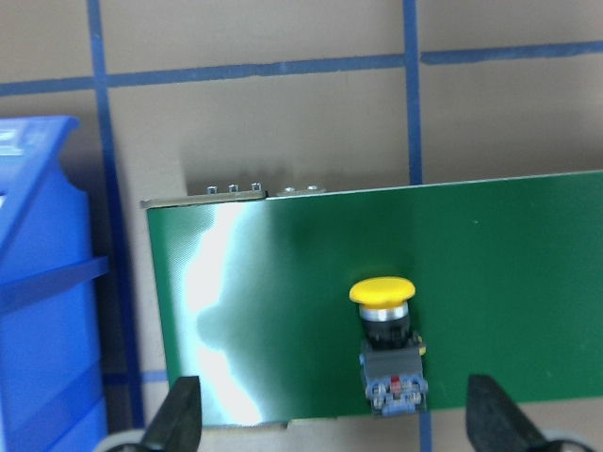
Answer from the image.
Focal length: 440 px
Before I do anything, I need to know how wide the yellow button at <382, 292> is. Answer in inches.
Somewhere near 0.8 inches.
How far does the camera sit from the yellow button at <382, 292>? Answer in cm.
Looks like 27.1 centimeters.
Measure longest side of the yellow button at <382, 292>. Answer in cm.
It comes to about 4.0 centimeters.
